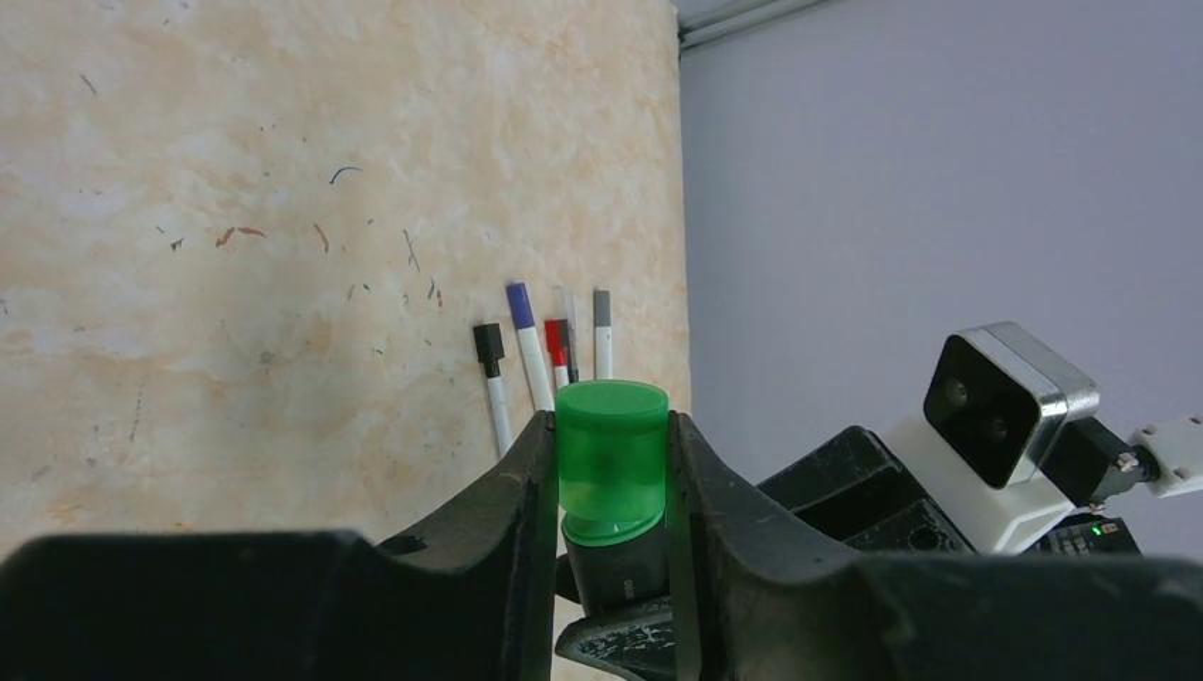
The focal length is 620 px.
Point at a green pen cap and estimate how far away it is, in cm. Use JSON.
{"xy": [612, 412], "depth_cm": 13.1}
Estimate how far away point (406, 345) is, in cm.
33.7
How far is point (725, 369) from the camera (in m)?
0.713
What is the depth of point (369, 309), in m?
0.319
